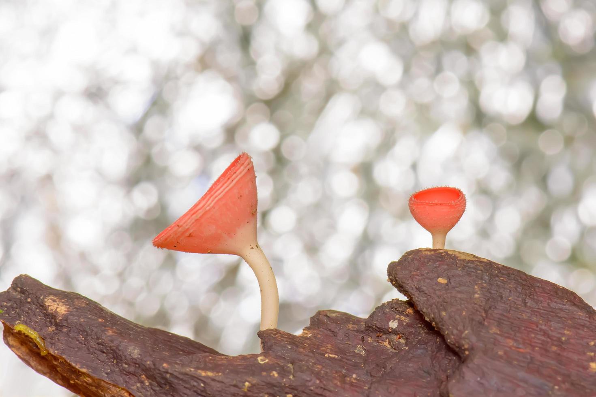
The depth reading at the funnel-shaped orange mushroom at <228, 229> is 15cm.
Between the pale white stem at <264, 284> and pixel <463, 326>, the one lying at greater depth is the pale white stem at <264, 284>.
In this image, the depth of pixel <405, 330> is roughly 15cm.
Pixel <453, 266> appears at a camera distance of 15cm.
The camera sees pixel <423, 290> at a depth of 15cm.
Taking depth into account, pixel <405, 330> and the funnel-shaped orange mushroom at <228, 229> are 4cm apart.
